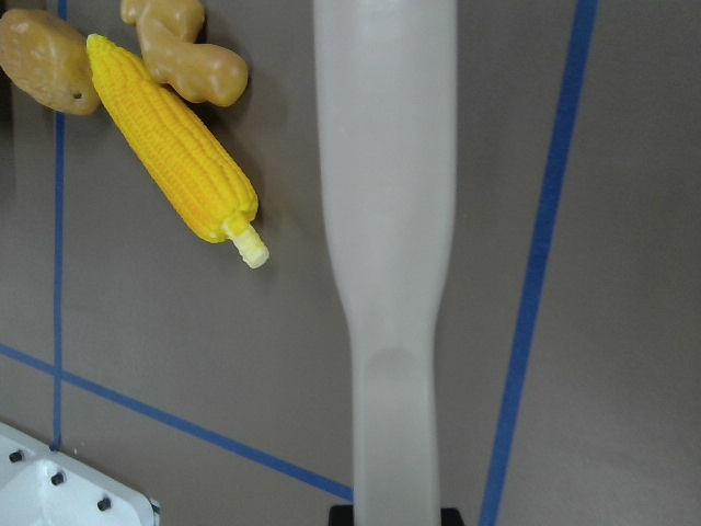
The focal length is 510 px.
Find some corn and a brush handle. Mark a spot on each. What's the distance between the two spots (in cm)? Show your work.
Corn: at (191, 167), depth ≈ 31.9 cm
Brush handle: at (386, 52), depth ≈ 11.2 cm
Difference across the image ≈ 11.0 cm
Depth difference = 31.9 - 11.2 = 20.7 cm
Total distance = √(difference across the image² + depth difference²) = √(11.0² + 20.7²) = 23.4 cm
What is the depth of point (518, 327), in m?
0.29
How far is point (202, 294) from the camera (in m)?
0.39
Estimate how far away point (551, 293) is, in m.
0.28
